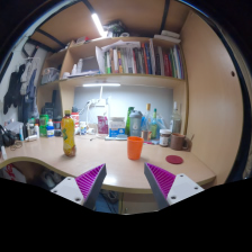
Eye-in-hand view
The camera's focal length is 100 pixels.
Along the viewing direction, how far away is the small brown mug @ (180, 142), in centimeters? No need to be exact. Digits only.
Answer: 53
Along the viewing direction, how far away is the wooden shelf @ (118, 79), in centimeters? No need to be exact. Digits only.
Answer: 66
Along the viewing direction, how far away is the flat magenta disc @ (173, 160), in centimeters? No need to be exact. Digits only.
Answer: 41
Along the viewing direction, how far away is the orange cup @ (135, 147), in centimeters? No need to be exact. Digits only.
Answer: 41
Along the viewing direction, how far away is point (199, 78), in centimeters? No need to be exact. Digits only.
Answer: 39
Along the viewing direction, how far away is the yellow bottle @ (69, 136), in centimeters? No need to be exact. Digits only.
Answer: 36
